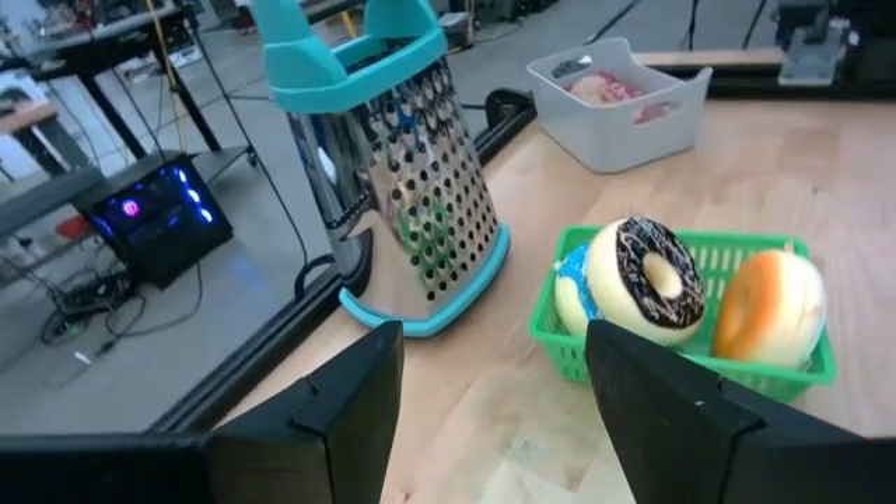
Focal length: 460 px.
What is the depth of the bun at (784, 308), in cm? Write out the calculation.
Actual span ≈ 5.3 cm
Edge pixels: (724, 294), (825, 318)
Apparent span = √((825 - 724)² + (318 - 294)²) = 104 px
Distance from the camera = focal length · actual span / apparent span = 460 · 5.3 / 104 = 23.4 cm
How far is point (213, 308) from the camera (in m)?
1.869
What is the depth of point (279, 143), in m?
3.197
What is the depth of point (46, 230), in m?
2.144
